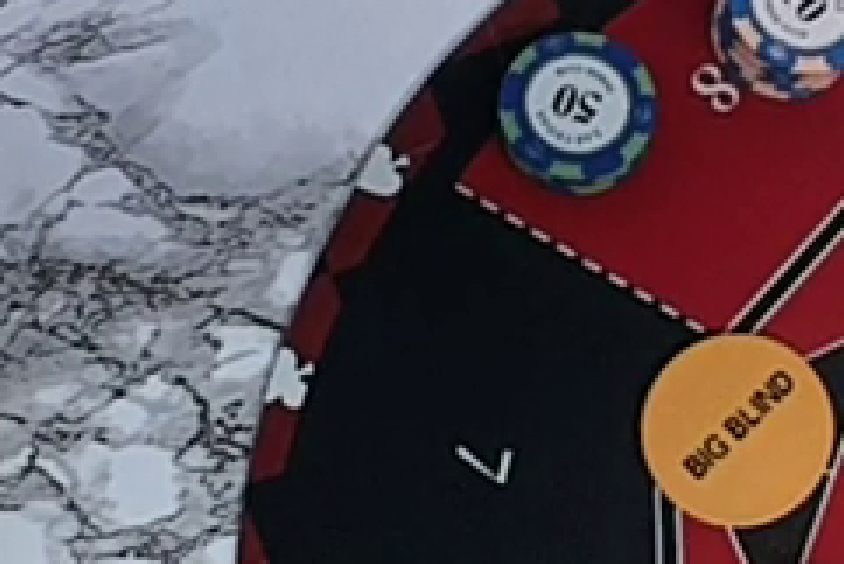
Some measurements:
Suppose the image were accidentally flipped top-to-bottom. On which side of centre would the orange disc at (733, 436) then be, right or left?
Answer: right
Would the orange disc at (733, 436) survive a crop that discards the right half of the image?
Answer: no
